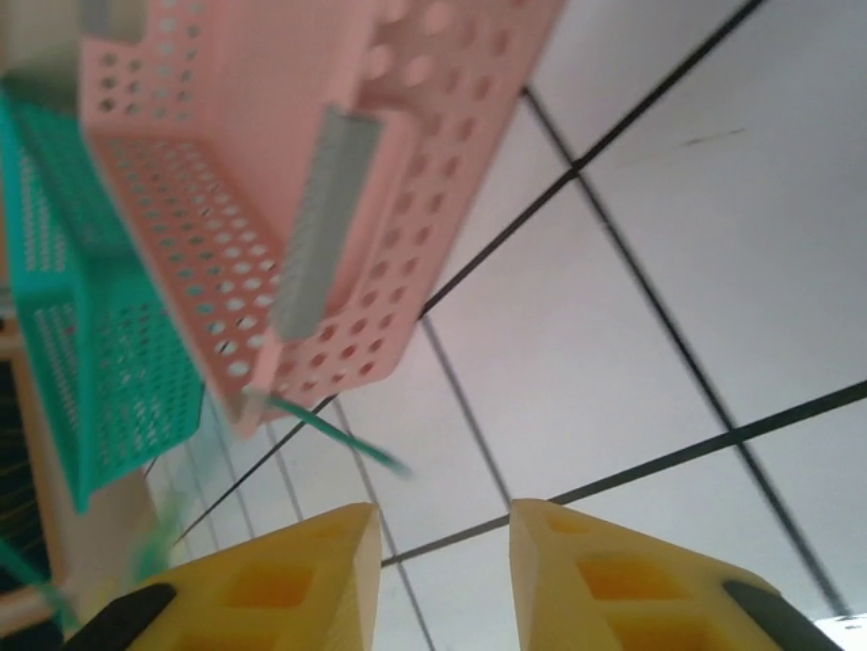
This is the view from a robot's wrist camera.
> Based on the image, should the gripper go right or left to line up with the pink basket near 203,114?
left
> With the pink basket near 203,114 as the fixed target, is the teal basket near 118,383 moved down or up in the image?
up
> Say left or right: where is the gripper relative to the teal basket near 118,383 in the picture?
right
